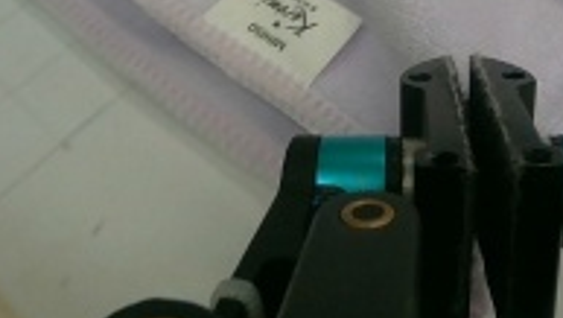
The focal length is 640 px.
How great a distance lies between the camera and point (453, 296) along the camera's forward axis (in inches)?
3.13

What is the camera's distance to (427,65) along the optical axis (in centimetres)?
10.1

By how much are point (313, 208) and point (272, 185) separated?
5.2cm

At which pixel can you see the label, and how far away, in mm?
(281, 18), 139 mm

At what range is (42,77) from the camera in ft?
0.499

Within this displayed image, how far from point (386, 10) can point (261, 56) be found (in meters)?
0.028

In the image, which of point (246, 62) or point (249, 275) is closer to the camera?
point (249, 275)

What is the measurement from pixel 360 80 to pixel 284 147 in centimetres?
2.0

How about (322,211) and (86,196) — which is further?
(86,196)

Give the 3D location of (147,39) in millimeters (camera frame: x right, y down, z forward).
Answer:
(-30, -28, 152)

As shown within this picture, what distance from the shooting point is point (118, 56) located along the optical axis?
0.496 feet

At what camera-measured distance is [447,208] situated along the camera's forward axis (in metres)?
0.077

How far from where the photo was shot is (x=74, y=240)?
0.436 ft

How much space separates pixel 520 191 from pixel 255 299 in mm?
33

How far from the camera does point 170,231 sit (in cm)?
13.0

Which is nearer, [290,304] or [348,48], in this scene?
[290,304]

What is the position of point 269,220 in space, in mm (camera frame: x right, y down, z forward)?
(-1, 7, 77)

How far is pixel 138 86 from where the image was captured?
0.147m
